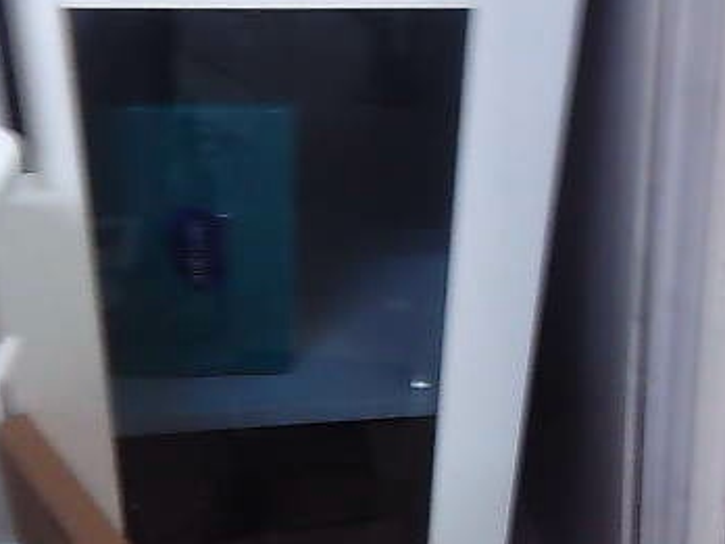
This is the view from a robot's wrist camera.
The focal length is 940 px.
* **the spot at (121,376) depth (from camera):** 29 in
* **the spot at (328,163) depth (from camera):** 26 in
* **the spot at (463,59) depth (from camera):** 24 in
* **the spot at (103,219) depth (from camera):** 26 in
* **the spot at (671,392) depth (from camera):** 24 in
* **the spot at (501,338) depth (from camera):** 29 in
